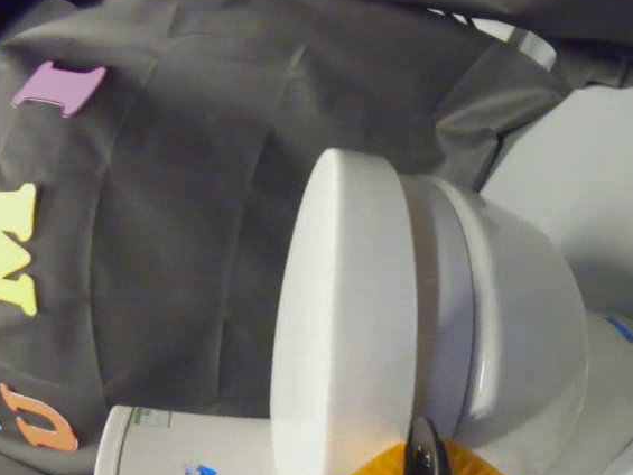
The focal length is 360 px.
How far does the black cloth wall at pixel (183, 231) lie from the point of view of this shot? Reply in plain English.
Looks like 93.9 cm.
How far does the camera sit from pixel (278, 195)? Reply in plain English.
Depth: 97.7 cm.
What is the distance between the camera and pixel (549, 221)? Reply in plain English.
It's roughly 62.8 cm from the lens.
